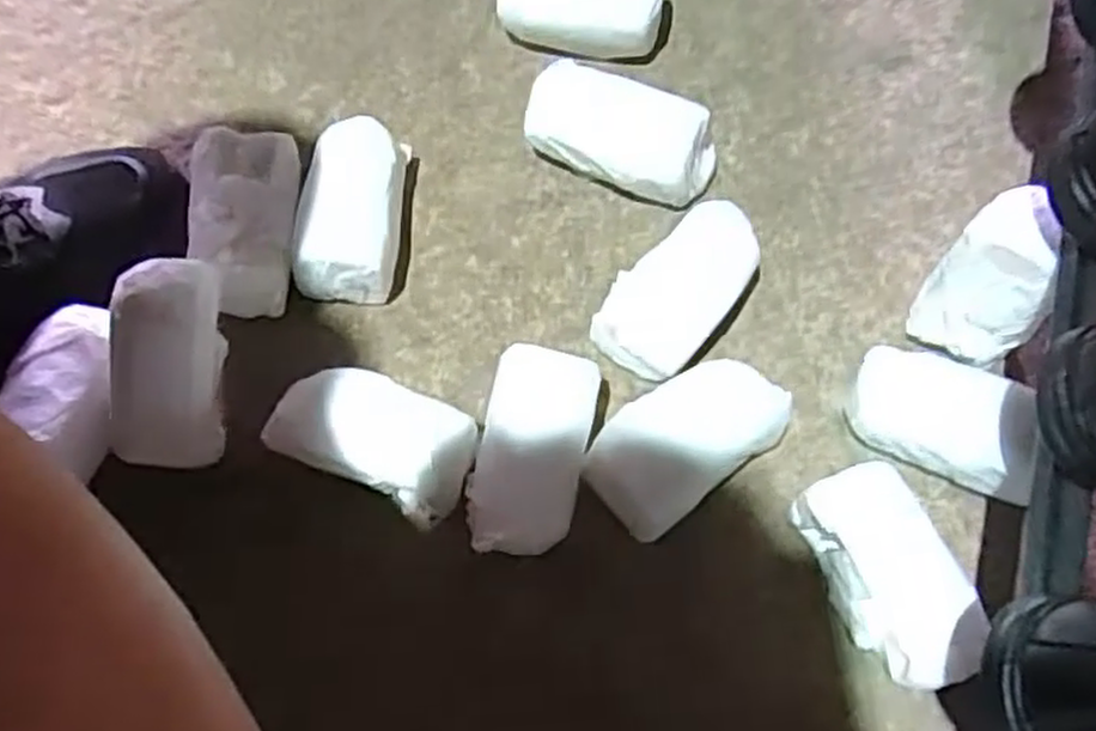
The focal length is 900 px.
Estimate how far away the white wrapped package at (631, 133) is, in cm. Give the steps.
Edges: (527, 103), (715, 171)
Real span ≈ 13.1 cm
Span in the image = sqrt((715 - 527)^2 + (171 - 103)^2) = 200 px
Distance from the camera = focal length * real span / span in the image = 900 * 13.1 / 200 = 59.0 cm
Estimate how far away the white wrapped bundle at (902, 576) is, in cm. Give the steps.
Edges: (842, 470), (949, 686)
Real span ≈ 12.9 cm
Span in the image = sqrt((949 - 842)^2 + (686 - 470)^2) = 241 px
Distance from the camera = focal length * real span / span in the image = 900 * 12.9 / 241 = 48.2 cm
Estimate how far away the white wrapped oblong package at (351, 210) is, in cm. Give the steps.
Edges: (361, 115), (338, 304)
Real span ≈ 12.1 cm
Span in the image = sqrt((361 - 338)^2 + (304 - 115)^2) = 190 px
Distance from the camera = focal length * real span / span in the image = 900 * 12.1 / 190 = 57.3 cm
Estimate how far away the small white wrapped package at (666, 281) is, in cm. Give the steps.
Edges: (604, 358), (746, 215)
Real span ≈ 12.4 cm
Span in the image = sqrt((746 - 604)^2 + (358 - 215)^2) = 202 px
Distance from the camera = focal length * real span / span in the image = 900 * 12.4 / 202 = 55.2 cm
